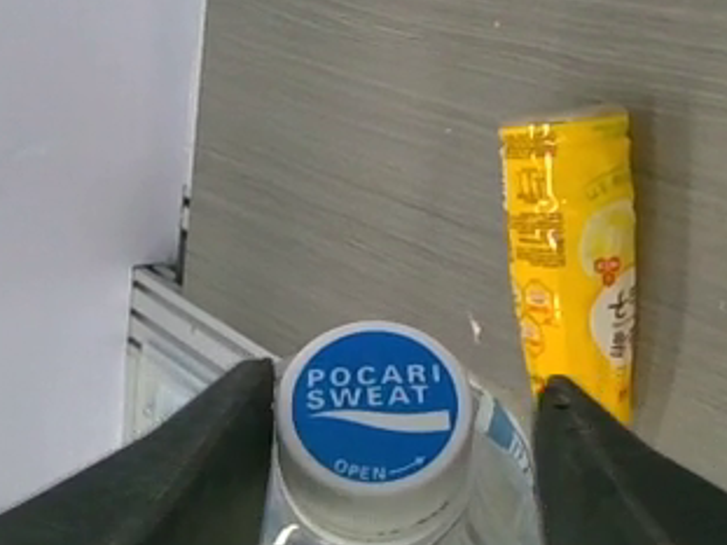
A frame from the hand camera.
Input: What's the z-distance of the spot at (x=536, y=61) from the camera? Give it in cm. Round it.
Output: 52 cm.
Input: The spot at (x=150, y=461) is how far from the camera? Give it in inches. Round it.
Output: 4 in.
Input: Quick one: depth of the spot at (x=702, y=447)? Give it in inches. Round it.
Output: 19 in.
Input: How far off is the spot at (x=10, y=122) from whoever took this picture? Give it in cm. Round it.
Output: 74 cm.
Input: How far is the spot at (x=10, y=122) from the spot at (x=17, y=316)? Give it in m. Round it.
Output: 0.17 m.
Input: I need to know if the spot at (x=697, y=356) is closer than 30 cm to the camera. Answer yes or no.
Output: No.
